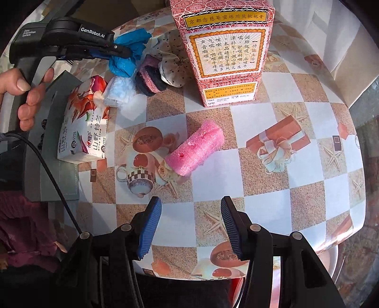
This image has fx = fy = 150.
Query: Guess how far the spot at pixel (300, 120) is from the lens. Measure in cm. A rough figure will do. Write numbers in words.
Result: seventeen centimetres
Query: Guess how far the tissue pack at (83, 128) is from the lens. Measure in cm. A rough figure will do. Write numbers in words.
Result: eighteen centimetres
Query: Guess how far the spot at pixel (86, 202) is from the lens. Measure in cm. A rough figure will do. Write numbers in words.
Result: twenty-three centimetres
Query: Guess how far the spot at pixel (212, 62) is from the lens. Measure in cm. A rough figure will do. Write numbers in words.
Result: eleven centimetres
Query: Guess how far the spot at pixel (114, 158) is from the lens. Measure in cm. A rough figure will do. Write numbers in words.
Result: twenty-three centimetres
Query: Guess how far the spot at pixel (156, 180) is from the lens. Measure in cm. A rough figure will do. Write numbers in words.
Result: twenty-one centimetres
